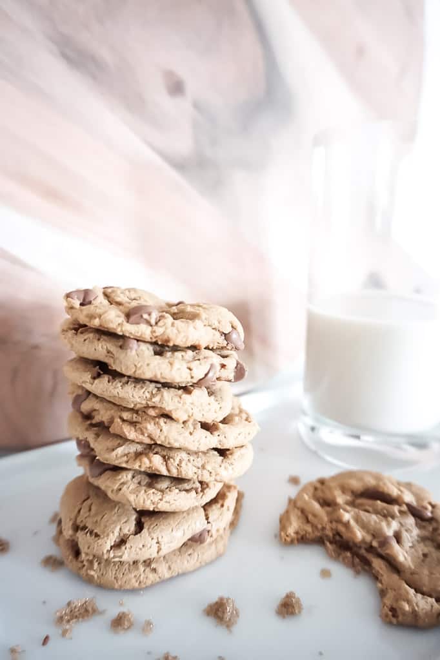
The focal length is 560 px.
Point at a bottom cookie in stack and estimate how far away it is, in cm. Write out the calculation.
Pixel: (139, 537)
Endpoints: (57, 538), (228, 535)
Size in the image = sqrt((228 - 57)^2 + (538 - 535)^2) = 171 px
True size: about 7.3 cm
Depth = focal length * true size / size in the image = 560 * 7.3 / 171 = 23.9 cm
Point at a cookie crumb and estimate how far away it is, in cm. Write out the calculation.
Pixel: (76, 611)
Endpoints: (55, 621), (95, 604)
Size in the image = sqrt((95 - 55)^2 + (621 - 604)^2) = 43 px
True size: about 1.7 cm
Depth = focal length * true size / size in the image = 560 * 1.7 / 43 = 22.1 cm
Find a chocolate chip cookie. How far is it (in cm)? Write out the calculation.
Pixel: (167, 425)
Endpoints: (79, 408), (253, 436)
Size in the image = sqrt((253 - 79)^2 + (436 - 408)^2) = 176 px
True size: about 7.4 cm
Depth = focal length * true size / size in the image = 560 * 7.4 / 176 = 23.5 cm
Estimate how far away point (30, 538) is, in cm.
25.9
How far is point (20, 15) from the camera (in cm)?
27.3
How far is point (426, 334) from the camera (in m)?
0.31
